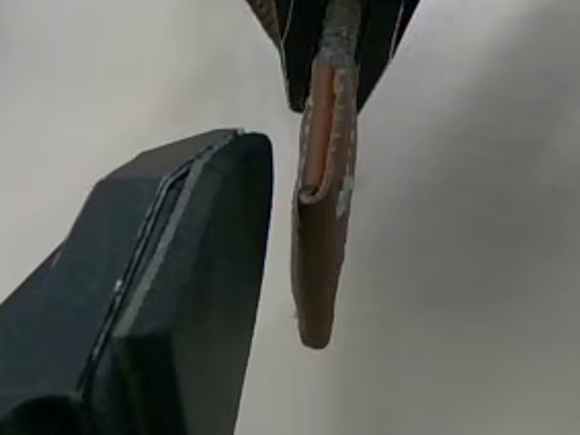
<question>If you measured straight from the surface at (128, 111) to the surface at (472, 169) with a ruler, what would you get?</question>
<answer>~3.6in</answer>
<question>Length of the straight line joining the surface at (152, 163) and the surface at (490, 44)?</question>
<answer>~7.6in</answer>
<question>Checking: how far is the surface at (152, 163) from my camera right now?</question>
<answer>~3.1in</answer>
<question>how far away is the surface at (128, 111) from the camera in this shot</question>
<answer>~8.5in</answer>
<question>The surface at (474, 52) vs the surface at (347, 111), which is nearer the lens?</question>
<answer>the surface at (347, 111)</answer>
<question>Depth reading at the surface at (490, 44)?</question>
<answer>~9.7in</answer>
